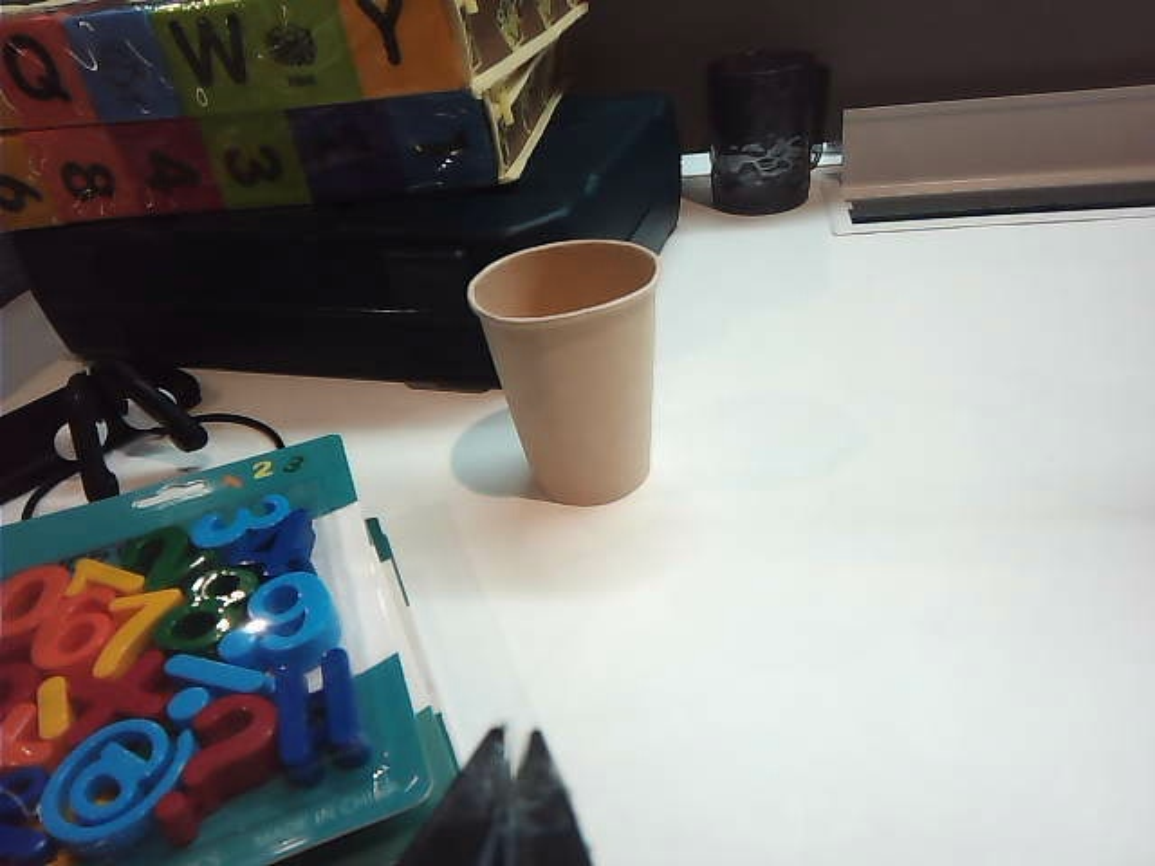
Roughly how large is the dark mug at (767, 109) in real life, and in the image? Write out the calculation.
Real size ~ 11.4 cm
Edges: (767, 51), (767, 211)
Size in the image = 211 - 51 = 160 px
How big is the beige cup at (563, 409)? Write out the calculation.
Real size ~ 11.0 cm
Edges: (563, 242), (563, 502)
Size in the image = 502 - 242 = 260 px
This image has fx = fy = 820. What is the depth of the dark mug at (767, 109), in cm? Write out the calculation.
Distance from the camera = focal length * real size / size in the image = 820 * 11.4 / 160 = 58.4 cm
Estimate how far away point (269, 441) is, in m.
0.423
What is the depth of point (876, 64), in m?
0.618
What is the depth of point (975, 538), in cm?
30.4
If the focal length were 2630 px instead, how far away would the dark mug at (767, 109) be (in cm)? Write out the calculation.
Distance from the camera = focal length * real size / size in the image = 2630 * 11.4 / 160 = 187.4 cm
